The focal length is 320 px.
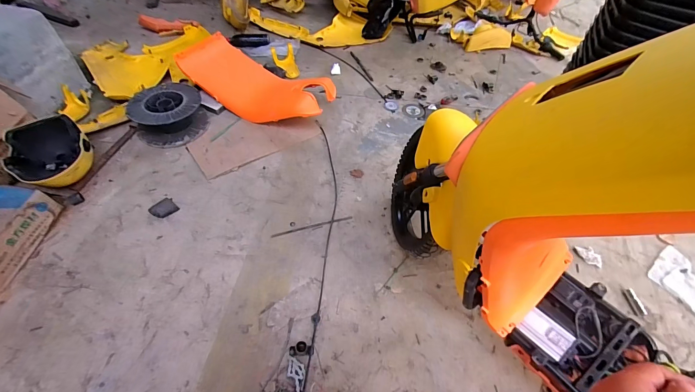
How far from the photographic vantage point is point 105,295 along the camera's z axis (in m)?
0.869

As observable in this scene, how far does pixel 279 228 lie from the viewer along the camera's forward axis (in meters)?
1.058

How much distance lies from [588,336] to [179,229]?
3.766 ft

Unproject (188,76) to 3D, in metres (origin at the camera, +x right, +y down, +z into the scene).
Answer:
(-0.710, -0.535, 1.410)

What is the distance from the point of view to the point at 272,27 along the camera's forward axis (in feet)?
6.565

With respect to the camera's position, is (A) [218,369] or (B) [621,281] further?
(B) [621,281]

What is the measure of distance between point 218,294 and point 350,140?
31.34 inches

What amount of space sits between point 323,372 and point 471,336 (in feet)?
1.387

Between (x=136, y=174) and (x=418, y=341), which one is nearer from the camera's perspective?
(x=418, y=341)

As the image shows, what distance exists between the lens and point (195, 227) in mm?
1024

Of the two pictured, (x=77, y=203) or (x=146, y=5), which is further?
(x=146, y=5)

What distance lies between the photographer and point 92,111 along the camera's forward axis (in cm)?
140.7

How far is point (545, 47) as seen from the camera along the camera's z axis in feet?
6.964

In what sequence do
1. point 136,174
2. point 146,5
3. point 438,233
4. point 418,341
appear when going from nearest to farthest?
1. point 438,233
2. point 418,341
3. point 136,174
4. point 146,5

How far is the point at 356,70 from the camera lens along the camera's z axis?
5.700ft

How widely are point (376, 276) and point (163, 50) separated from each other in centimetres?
162.4

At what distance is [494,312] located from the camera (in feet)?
2.163

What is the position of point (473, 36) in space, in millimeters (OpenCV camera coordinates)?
(792, -999, 1978)

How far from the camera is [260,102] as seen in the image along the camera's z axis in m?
1.436

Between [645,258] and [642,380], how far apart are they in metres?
1.215

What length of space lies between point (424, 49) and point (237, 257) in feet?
5.696

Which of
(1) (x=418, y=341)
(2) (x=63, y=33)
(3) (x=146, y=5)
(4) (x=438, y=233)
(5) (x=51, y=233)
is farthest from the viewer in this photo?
(3) (x=146, y=5)

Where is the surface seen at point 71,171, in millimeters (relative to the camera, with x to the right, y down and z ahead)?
(-915, -82, 1046)
